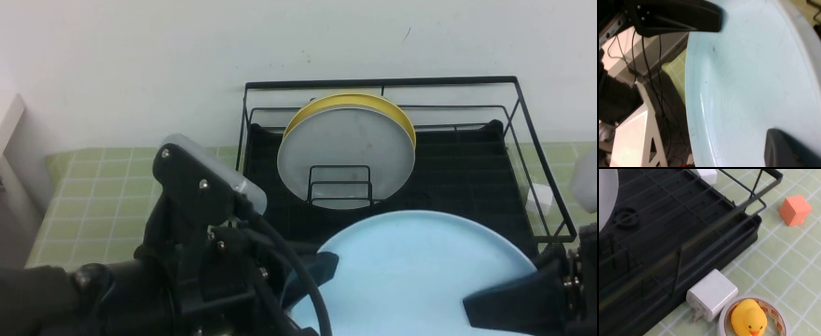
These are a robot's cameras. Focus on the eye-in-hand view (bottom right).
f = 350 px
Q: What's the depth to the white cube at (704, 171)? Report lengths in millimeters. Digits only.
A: 639
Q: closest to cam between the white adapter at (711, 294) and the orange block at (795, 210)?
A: white adapter
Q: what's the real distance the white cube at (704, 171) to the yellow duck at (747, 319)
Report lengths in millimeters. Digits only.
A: 311
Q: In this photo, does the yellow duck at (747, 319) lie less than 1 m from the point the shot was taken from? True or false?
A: True.
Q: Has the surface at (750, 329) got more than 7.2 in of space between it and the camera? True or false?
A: True.
